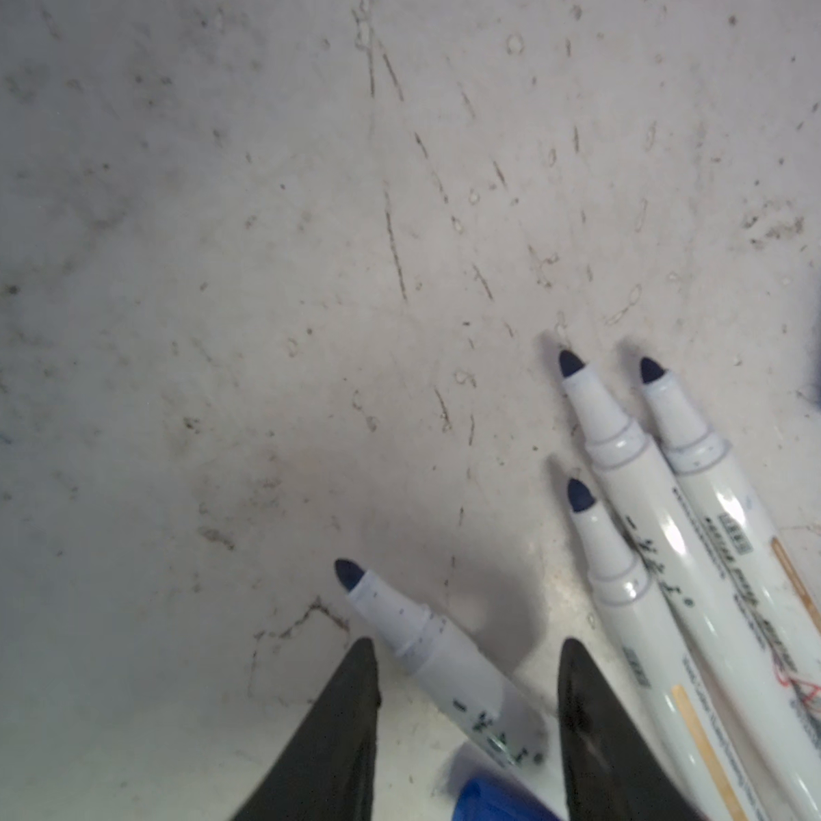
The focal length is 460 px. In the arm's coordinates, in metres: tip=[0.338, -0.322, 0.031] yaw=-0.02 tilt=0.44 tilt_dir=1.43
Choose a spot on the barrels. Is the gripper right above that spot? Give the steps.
Barrels: pixel (776, 593)
Going straight down, the gripper lands at: (467, 660)
Gap right in the picture ≈ 0.064 m
Gap up in the picture ≈ 0.013 m
Picture right, in the arm's axes = (cos(yaw), sin(yaw)) = (cos(-0.02), sin(-0.02)) = (1.000, -0.020)
Picture up, in the arm's axes = (-sin(yaw), cos(yaw)) = (0.020, 1.000)
Move = gap right × picture right + gap up × picture up = 0.064 × (1.000, -0.020) + 0.013 × (0.020, 1.000) = (0.064, 0.012) m
New position = tip + move = (0.338, -0.322) + (0.064, 0.012) = (0.402, -0.310) m
Length of the move = √(0.064² + 0.012²) = 0.065 m
Lined up (within 0.02 m)? 0.065 ≥ 0.02, so no
